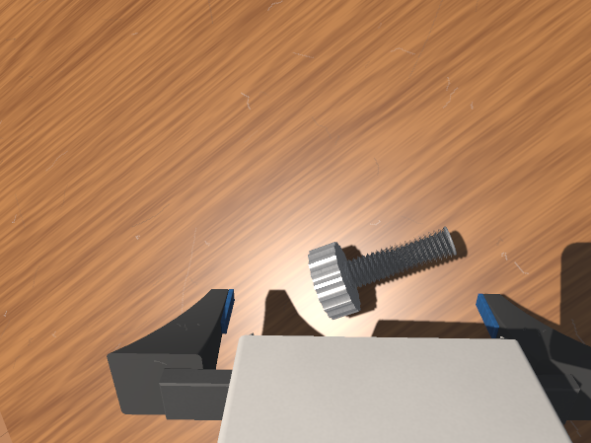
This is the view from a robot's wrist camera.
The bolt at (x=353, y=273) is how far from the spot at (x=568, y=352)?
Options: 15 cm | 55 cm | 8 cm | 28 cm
8 cm
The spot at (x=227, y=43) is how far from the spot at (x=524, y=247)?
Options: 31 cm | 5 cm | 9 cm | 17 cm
17 cm
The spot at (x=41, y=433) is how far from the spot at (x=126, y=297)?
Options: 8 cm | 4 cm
8 cm
